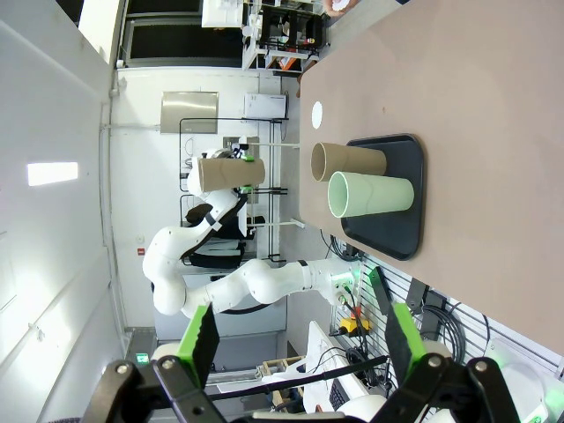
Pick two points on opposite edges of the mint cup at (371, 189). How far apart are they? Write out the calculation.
Physical span ≈ 7.2 cm
Endpoints: (371, 175), (371, 213)
Apparent span = 213 - 175 = 38 px
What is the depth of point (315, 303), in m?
3.56
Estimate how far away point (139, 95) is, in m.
3.95
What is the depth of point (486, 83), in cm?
38.9
